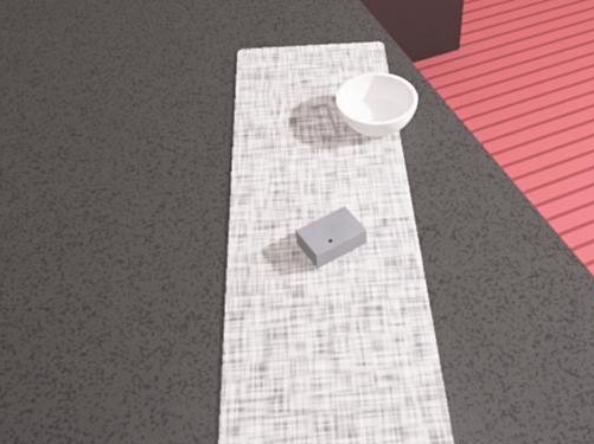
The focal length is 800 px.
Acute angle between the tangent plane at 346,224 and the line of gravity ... 90°
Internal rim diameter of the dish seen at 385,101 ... 10.0 cm
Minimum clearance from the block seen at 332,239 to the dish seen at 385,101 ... 13.6 cm
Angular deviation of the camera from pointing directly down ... 42°
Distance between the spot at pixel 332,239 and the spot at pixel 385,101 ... 27.9 cm
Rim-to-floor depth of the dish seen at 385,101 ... 3.3 cm
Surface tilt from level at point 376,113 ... 0°
